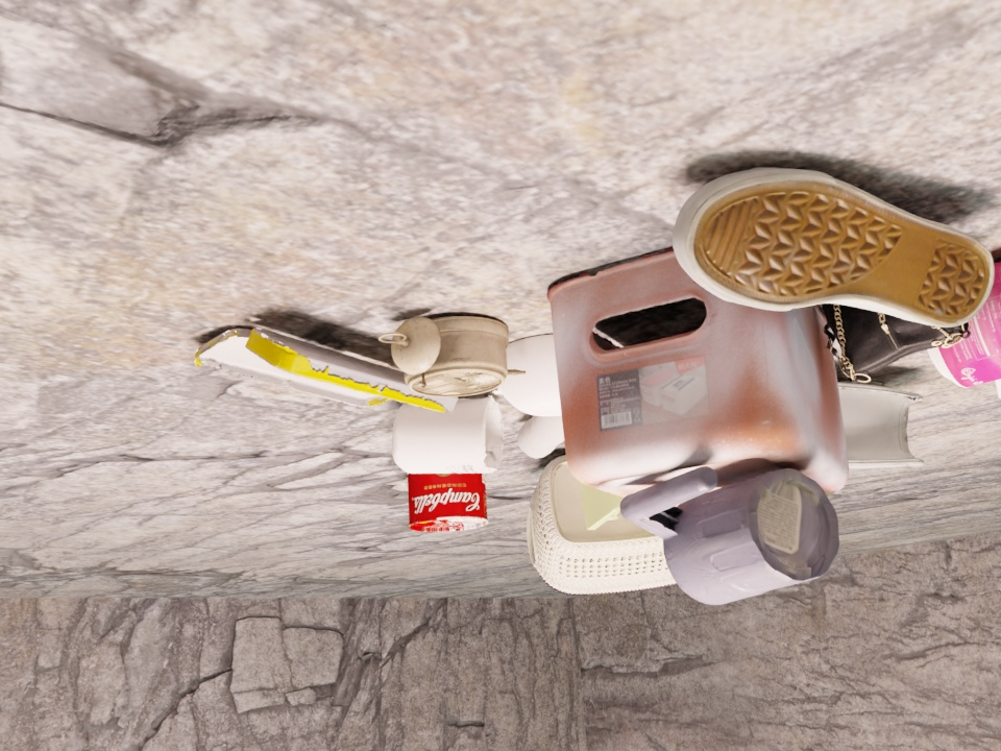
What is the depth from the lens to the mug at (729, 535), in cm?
68.6
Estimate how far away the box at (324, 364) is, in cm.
82.2
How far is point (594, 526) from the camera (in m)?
1.19
